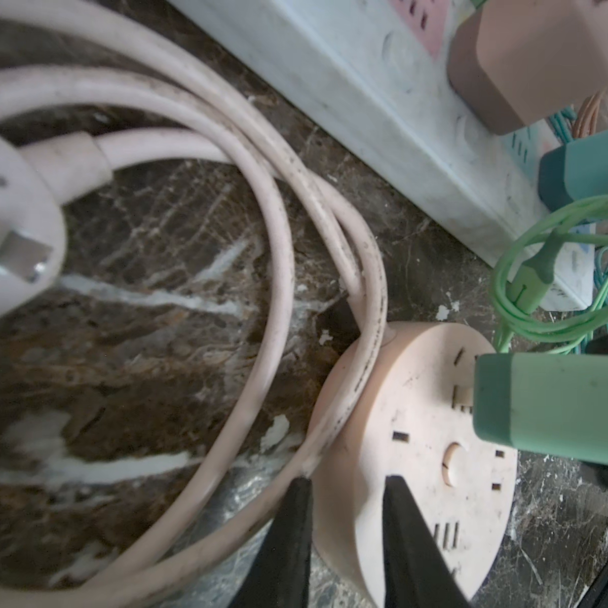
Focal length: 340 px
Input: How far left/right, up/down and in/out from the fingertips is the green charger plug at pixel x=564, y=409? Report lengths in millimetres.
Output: Approximately 59 mm right, 24 mm up and 7 mm forward.
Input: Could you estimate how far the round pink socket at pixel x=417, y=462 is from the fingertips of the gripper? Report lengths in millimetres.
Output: The round pink socket at pixel x=417, y=462 is 32 mm away.
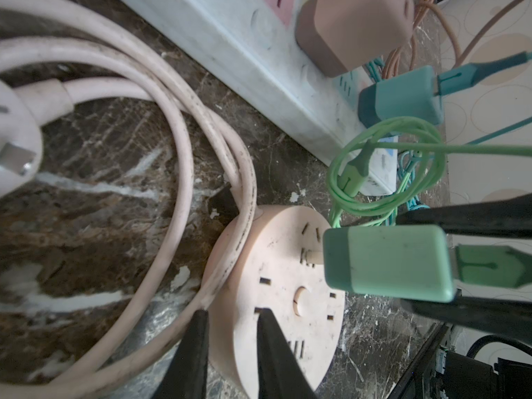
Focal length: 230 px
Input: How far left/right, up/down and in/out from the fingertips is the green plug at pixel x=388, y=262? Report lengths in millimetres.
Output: Approximately 63 mm right, 23 mm up and 8 mm forward.
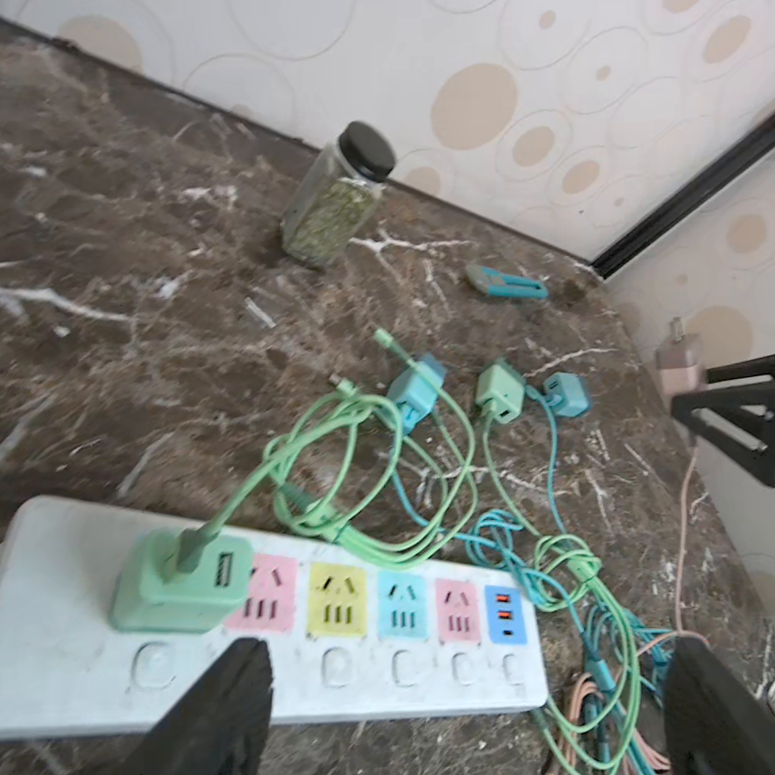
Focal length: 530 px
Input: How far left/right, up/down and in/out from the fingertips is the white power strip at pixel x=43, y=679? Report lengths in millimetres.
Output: Approximately 152 mm left, 95 mm down and 65 mm forward.
